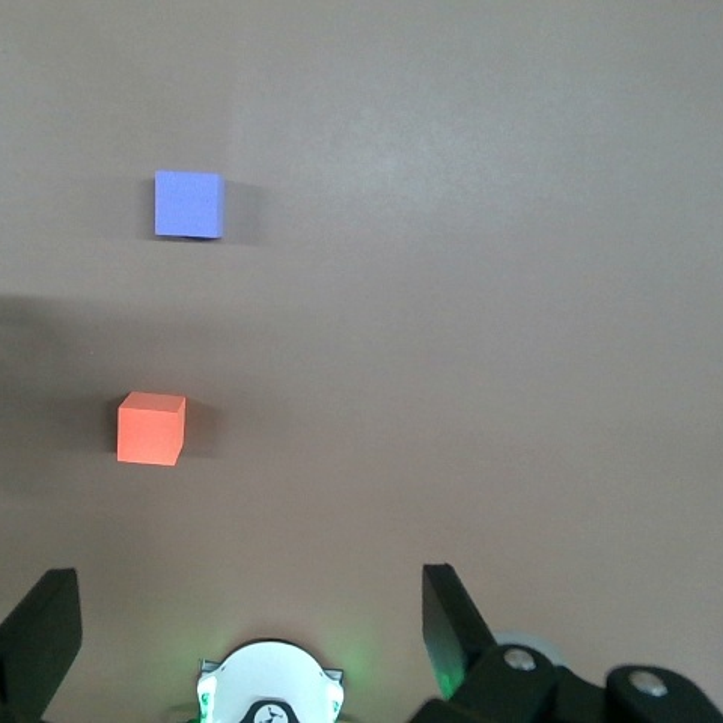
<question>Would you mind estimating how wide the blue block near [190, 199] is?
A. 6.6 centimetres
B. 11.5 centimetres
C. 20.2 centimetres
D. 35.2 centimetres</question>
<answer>A.</answer>
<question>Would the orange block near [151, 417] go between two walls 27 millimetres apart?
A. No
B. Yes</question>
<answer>A.</answer>
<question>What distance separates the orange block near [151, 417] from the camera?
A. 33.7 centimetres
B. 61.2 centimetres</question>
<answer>B.</answer>
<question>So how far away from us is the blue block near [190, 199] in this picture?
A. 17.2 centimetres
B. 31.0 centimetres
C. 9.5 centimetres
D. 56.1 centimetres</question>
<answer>D.</answer>
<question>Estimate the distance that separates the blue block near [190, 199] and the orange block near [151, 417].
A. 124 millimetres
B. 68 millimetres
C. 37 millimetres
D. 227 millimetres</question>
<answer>D.</answer>
